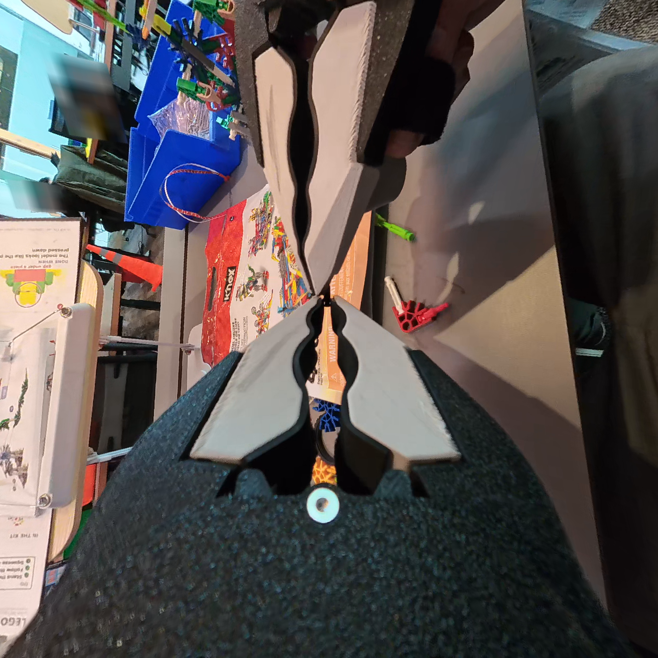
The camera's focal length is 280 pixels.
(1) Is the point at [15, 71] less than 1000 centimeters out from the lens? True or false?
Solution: true
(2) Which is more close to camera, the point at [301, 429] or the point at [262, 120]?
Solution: From the camera's viewpoint, the closer of the point at [301, 429] and the point at [262, 120] is the point at [301, 429].
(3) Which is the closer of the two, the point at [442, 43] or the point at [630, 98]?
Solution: Comparing the point at [442, 43] with the point at [630, 98], the nearer to the camera is the point at [442, 43].
